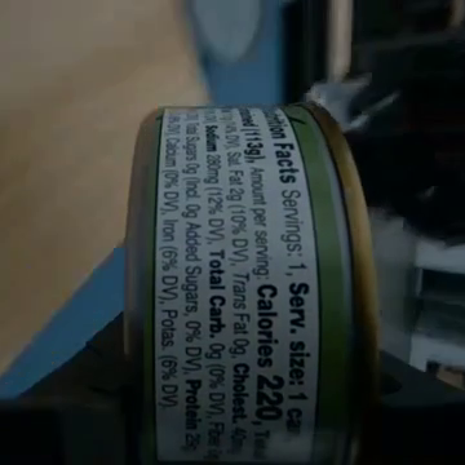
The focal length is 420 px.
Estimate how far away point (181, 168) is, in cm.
6.8
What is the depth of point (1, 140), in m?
0.120
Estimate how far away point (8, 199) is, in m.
0.124
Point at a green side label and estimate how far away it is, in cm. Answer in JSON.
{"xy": [243, 322], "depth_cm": 6.0}
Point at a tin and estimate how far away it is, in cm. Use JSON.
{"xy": [240, 284], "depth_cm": 6.1}
